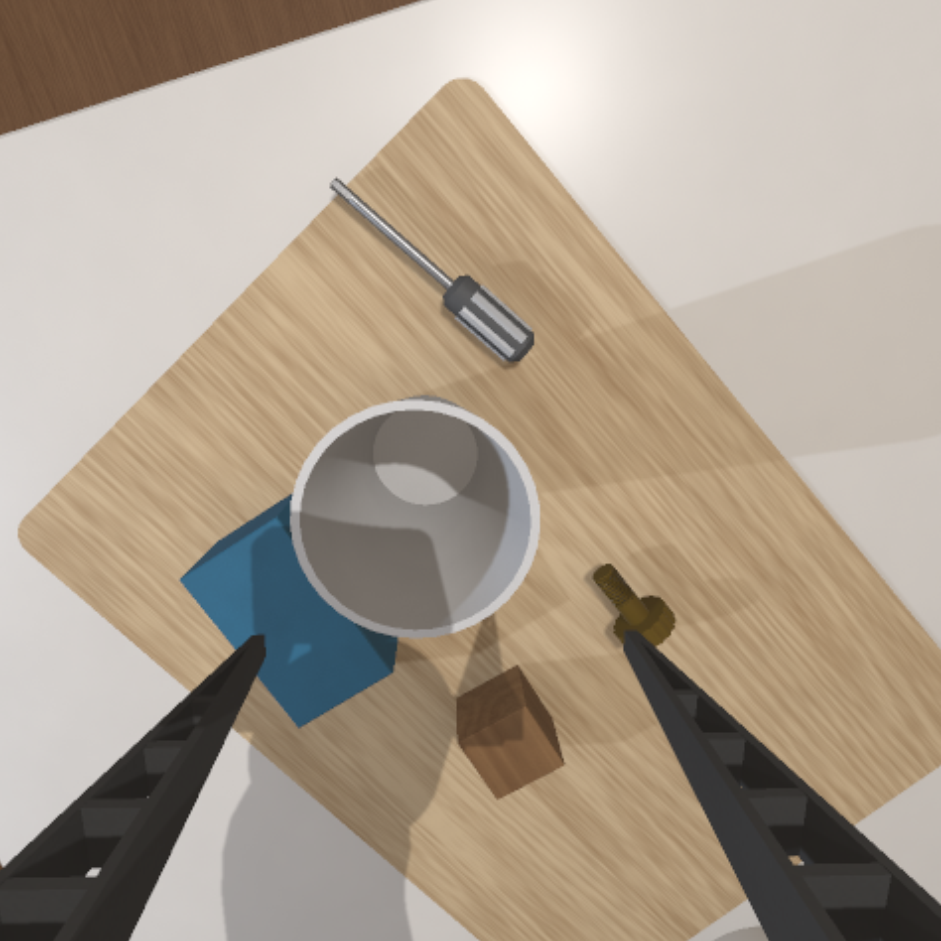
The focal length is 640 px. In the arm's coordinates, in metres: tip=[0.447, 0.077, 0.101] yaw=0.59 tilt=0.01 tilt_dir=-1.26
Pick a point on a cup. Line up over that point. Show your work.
Cup: pixel (415, 519)
Where the gripper would land: (445, 472)
Error right in the image: about -0.013 m
Error up in the image: about -0.018 m
Image right, in the arm's axes = (cos(yaw), sin(yaw)) = (cos(0.59), sin(0.59)) = (0.831, 0.556)
Image up, in the arm's axes = (-sin(yaw), cos(yaw)) = (-0.556, 0.831)
Move = error right * image right + error up * image up = -0.013 * (0.831, 0.556) + (-0.018) * (-0.556, 0.831) = (-0.001, -0.022) m
Target = tip + move = (0.447, 0.077) + (-0.001, -0.022) = (0.446, 0.055) m
Distance to move = sqrt((-0.001)^2 + (-0.022)^2) = 0.022 m
Lined up to begin with (within 0.02 m)? 0.022 >= 0.02, so no
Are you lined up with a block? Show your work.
Block: pixel (288, 618)
Where the gripper would land: (445, 472)
Error right in the image: about -0.068 m
Error up in the image: about -0.052 m
Image right, in the arm's axes = (cos(yaw), sin(yaw)) = (cos(0.59), sin(0.59)) = (0.831, 0.556)
Image up, in the arm's axes = (-sin(yaw), cos(yaw)) = (-0.556, 0.831)
Move = error right * image right + error up * image up = -0.068 * (0.831, 0.556) + (-0.052) * (-0.556, 0.831) = (-0.028, -0.081) m
Target = tip + move = (0.447, 0.077) + (-0.028, -0.081) = (0.419, -0.004) m
Distance to move = sqrt((-0.028)^2 + (-0.081)^2) = 0.086 m
Lined up (within 0.02 m)? 0.086 >= 0.02, so no
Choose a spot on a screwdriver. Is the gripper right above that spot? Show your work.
Screwdriver: pixel (461, 294)
Where the gripper would land: (445, 472)
Error right in the image: about 0.008 m
Error up in the image: about 0.081 m
Image right, in the arm's axes = (cos(yaw), sin(yaw)) = (cos(0.59), sin(0.59)) = (0.831, 0.556)
Image up, in the arm's axes = (-sin(yaw), cos(yaw)) = (-0.556, 0.831)
Move = error right * image right + error up * image up = 0.008 * (0.831, 0.556) + 0.081 * (-0.556, 0.831) = (-0.038, 0.072) m
Target = tip + move = (0.447, 0.077) + (-0.038, 0.072) = (0.409, 0.149) m
Distance to move = sqrt((-0.038)^2 + 0.072^2) = 0.081 m
Lined up (within 0.02 m)? 0.081 >= 0.02, so no
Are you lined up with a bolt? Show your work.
Bolt: pixel (636, 610)
Where the gripper would land: (445, 472)
Error right in the image: about 0.091 m
Error up in the image: about -0.064 m
Image right, in the arm's axes = (cos(yaw), sin(yaw)) = (cos(0.59), sin(0.59)) = (0.831, 0.556)
Image up, in the arm's axes = (-sin(yaw), cos(yaw)) = (-0.556, 0.831)
Move = error right * image right + error up * image up = 0.091 * (0.831, 0.556) + (-0.064) * (-0.556, 0.831) = (0.111, -0.003) m
Target = tip + move = (0.447, 0.077) + (0.111, -0.003) = (0.558, 0.074) m
Distance to move = sqrt(0.111^2 + (-0.003)^2) = 0.111 m
Lined up (within 0.02 m)? 0.111 >= 0.02, so no
